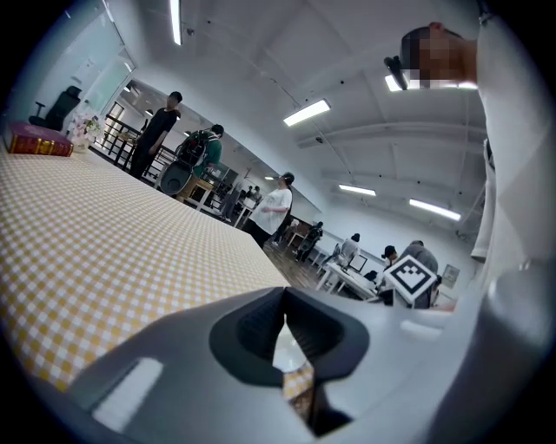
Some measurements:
the surface at (185, 120) behind the surface at (186, 251) (depth): 3.1m.
depth reading for the surface at (383, 155): 2.4m.
nearer item, the surface at (356, 257) vs the surface at (385, 126): The surface at (385, 126).
Euclidean distance the surface at (321, 157) to the surface at (383, 155): 1.9m.
